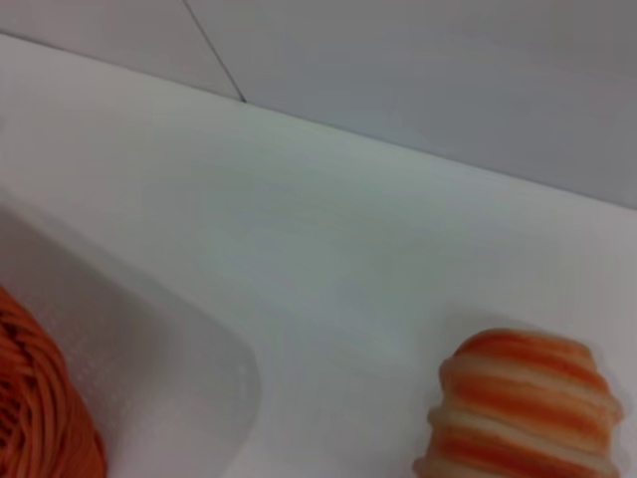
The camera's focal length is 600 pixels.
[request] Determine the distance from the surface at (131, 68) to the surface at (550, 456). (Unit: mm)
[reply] Approx. 355 mm
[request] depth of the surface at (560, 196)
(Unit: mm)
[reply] Approx. 278 mm
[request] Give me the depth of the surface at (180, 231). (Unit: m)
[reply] Approx. 0.331 m
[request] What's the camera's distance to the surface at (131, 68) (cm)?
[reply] Approx. 41.3 cm
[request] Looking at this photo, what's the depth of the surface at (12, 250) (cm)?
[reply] Approx. 35.9 cm
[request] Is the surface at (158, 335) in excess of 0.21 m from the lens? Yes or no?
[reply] Yes
